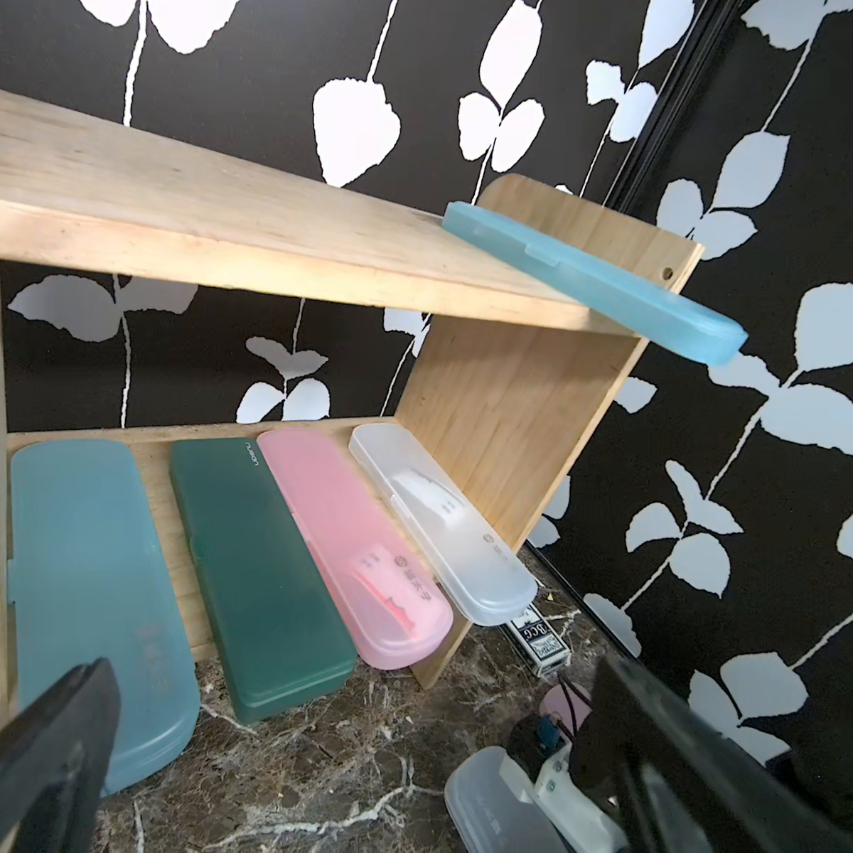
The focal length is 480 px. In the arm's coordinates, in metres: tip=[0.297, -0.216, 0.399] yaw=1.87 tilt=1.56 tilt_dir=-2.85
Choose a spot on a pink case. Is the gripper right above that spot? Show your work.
Pink case: at (385, 593)
Where the gripper would land: below the image
Gap right in the image: about 0.064 m
Gap up in the image: about 0.173 m
Image right, in the arm's axes = (cos(yaw), sin(yaw)) = (cos(1.87), sin(1.87)) = (-0.295, 0.956)
Image up, in the arm's axes = (-sin(yaw), cos(yaw)) = (-0.956, -0.295)
Move = gap right * image right + gap up * image up = 0.064 * (-0.295, 0.956) + 0.173 * (-0.956, -0.295) = (-0.184, 0.010) m
Goal = tip + move = (0.297, -0.216) + (-0.184, 0.010) = (0.113, -0.206) m
Length of the move = sqrt((-0.184)^2 + 0.010^2) = 0.184 m
Lined up (within 0.02 m)? 0.184 >= 0.02, so no
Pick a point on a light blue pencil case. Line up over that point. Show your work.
Light blue pencil case: at (660, 315)
Where the gripper would land: below the image
Gap right in the image: about 0.149 m
Gap up in the image: about 0.190 m
Image right, in the arm's axes = (cos(yaw), sin(yaw)) = (cos(1.87), sin(1.87)) = (-0.295, 0.956)
Image up, in the arm's axes = (-sin(yaw), cos(yaw)) = (-0.956, -0.295)
Move = gap right * image right + gap up * image up = 0.149 * (-0.295, 0.956) + 0.190 * (-0.956, -0.295) = (-0.226, 0.086) m
Goal = tip + move = (0.297, -0.216) + (-0.226, 0.086) = (0.071, -0.130) m
Length of the move = sqrt((-0.226)^2 + 0.086^2) = 0.242 m
Lined up already (within 0.02 m)? 0.242 >= 0.02, so no
